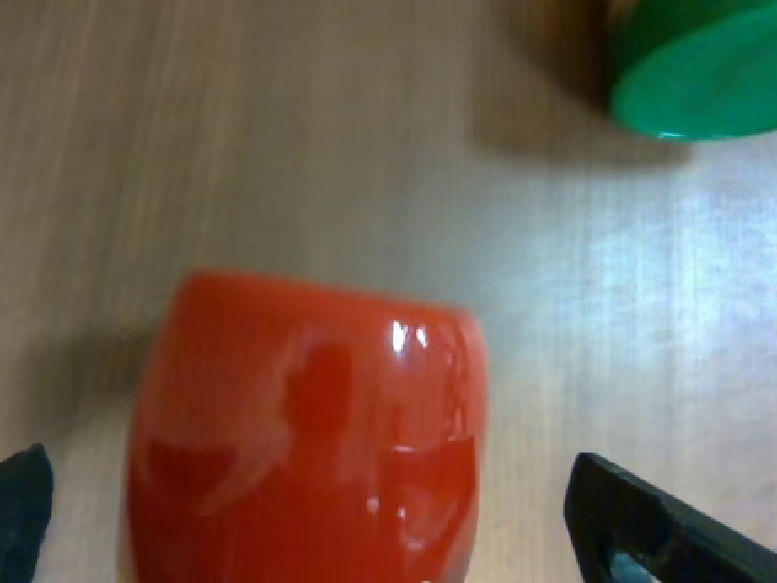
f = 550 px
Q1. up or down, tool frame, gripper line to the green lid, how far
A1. up by 7 cm

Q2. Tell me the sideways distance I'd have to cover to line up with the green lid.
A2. right by 11 cm

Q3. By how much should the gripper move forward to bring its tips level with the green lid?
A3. 8 cm

